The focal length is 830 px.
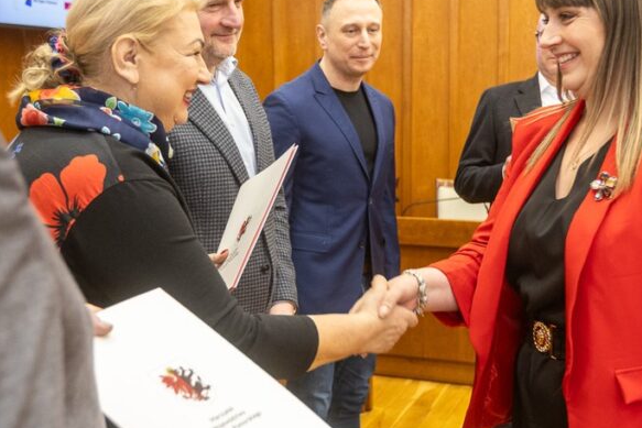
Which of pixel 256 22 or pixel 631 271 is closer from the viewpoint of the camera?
pixel 631 271

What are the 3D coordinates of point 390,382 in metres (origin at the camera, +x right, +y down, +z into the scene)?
(0.39, 0.95, 4.72)

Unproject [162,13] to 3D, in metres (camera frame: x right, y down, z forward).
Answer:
(-0.30, -0.38, 1.54)

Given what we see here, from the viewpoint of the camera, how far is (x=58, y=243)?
128 centimetres

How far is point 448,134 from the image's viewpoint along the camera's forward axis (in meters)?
5.35

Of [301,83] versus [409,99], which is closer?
[301,83]

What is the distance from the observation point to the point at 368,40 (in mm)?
3273

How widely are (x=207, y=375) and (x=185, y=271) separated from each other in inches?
13.0

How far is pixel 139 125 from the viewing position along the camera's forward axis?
1.42 meters

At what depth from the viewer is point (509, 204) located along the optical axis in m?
1.81

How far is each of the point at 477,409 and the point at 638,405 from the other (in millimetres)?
425

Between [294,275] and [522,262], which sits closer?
[522,262]

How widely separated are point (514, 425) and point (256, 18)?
14.3 feet

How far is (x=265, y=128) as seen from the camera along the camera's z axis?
259 cm

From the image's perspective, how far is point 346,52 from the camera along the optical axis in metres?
3.27

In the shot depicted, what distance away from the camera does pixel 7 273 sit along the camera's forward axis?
1.82ft

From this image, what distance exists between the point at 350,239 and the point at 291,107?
1.80 ft

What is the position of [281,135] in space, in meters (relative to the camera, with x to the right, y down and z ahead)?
(-0.15, -0.29, 3.10)

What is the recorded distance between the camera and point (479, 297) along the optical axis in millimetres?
1800

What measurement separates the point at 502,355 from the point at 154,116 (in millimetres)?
913

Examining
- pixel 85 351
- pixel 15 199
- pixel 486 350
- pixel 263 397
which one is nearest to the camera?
pixel 15 199

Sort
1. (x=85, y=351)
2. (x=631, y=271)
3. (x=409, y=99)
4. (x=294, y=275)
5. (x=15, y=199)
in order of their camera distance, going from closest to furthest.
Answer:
(x=15, y=199) → (x=85, y=351) → (x=631, y=271) → (x=294, y=275) → (x=409, y=99)

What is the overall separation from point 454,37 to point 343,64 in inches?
85.5
